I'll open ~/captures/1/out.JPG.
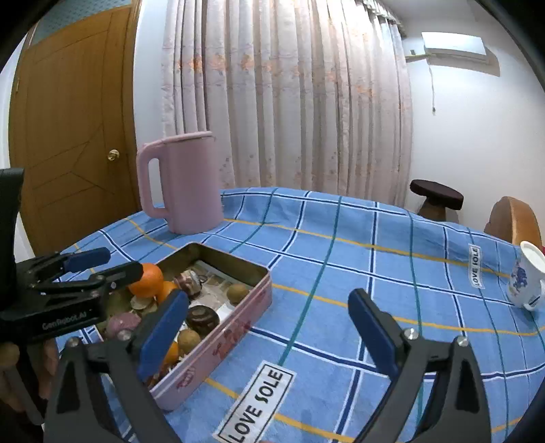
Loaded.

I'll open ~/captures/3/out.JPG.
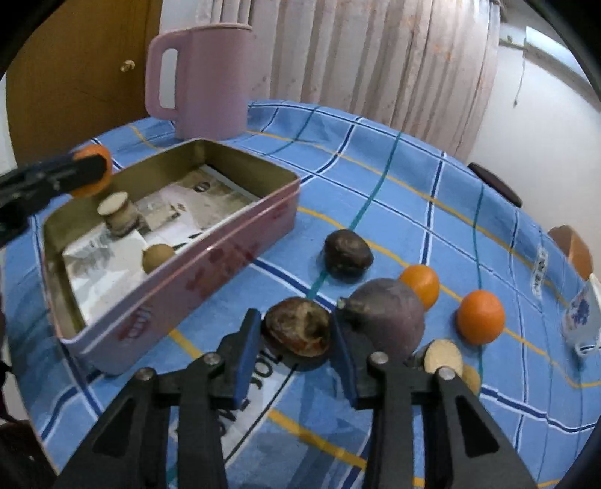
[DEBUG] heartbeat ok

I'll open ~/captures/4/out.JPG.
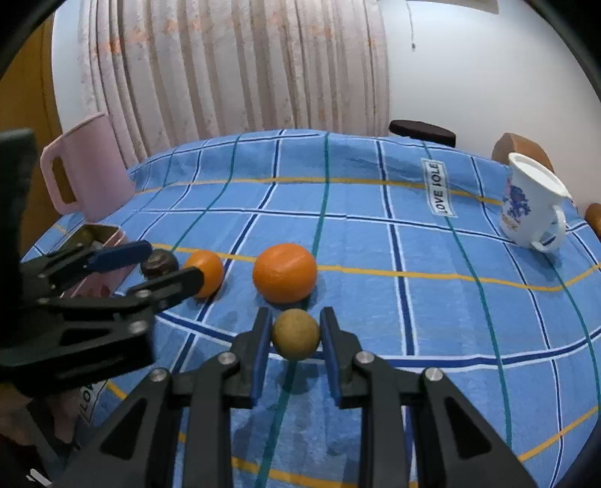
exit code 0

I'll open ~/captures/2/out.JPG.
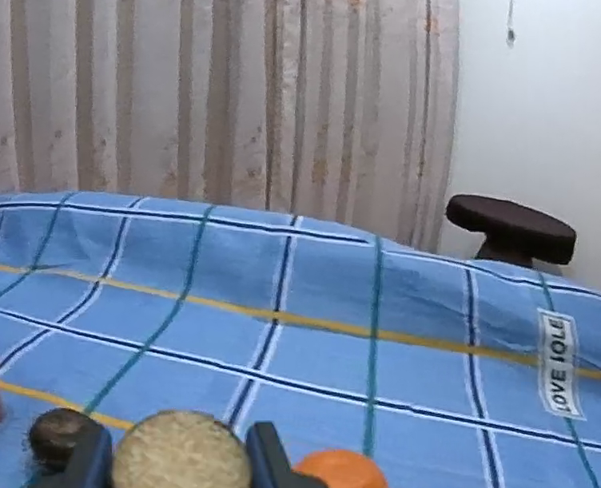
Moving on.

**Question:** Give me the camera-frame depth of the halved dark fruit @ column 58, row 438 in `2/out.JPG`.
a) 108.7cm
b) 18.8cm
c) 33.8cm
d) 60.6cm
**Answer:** b

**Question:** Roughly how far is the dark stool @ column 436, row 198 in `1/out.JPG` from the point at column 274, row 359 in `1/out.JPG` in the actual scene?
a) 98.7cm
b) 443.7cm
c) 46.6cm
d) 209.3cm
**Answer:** d

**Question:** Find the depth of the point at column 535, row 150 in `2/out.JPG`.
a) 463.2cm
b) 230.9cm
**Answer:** b

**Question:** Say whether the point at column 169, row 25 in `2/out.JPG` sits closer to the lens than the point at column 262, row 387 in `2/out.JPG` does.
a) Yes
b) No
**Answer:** b

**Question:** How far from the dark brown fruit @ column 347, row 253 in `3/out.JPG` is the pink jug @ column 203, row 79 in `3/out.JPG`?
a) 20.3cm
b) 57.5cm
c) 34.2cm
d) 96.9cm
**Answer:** c

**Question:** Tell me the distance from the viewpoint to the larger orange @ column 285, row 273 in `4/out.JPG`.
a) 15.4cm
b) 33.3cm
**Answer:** a

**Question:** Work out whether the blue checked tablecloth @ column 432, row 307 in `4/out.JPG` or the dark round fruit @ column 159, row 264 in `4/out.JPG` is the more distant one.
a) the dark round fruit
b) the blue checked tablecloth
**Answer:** a

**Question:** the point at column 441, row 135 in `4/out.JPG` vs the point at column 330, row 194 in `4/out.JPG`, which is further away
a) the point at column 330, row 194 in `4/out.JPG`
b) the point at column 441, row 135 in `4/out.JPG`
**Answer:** b

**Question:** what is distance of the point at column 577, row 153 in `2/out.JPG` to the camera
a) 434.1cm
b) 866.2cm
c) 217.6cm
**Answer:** c

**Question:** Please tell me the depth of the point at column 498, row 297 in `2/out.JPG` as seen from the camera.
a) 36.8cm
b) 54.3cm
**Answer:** a

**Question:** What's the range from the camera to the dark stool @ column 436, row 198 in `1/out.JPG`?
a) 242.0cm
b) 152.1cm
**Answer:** b

